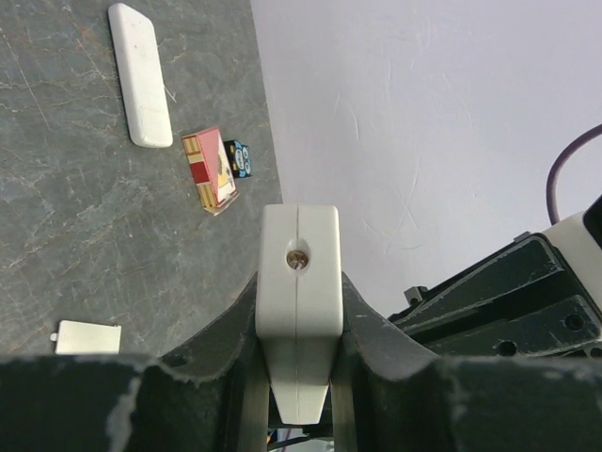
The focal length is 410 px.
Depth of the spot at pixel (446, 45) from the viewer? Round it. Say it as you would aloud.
twenty-nine inches
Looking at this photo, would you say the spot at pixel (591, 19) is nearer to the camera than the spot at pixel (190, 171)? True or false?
false
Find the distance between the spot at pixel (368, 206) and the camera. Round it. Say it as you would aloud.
thirty-two inches
